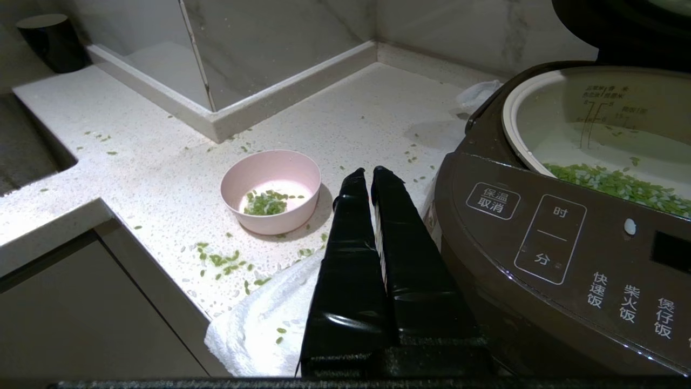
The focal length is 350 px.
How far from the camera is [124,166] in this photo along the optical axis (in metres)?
0.503

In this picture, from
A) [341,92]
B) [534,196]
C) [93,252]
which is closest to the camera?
[534,196]

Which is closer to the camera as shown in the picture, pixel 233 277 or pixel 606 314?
pixel 606 314

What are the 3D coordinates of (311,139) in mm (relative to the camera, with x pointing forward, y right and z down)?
(543, -55, -91)

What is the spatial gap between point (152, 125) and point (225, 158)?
6.84 inches

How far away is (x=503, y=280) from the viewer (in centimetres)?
14.6

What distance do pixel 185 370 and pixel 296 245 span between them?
0.573 meters

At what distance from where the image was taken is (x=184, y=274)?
1.205 ft

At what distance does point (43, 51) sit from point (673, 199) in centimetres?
102.2

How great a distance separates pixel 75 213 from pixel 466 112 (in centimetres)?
57.7

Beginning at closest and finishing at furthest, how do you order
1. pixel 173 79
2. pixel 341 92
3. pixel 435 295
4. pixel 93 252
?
pixel 435 295, pixel 93 252, pixel 173 79, pixel 341 92

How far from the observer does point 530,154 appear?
24.3 cm

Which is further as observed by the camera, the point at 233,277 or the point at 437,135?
the point at 437,135

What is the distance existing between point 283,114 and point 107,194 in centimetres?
28.7

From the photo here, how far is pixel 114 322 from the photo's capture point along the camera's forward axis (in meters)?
0.576

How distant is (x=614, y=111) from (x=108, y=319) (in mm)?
747

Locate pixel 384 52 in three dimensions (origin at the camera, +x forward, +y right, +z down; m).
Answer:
(0.735, 0.079, -0.308)

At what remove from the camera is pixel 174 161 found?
1.671ft

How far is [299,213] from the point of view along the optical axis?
382mm

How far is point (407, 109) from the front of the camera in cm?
60.1

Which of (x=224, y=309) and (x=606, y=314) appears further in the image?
(x=224, y=309)

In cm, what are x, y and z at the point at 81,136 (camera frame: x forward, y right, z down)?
(56.0, -42.9, -9.9)

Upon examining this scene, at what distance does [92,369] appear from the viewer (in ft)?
1.915
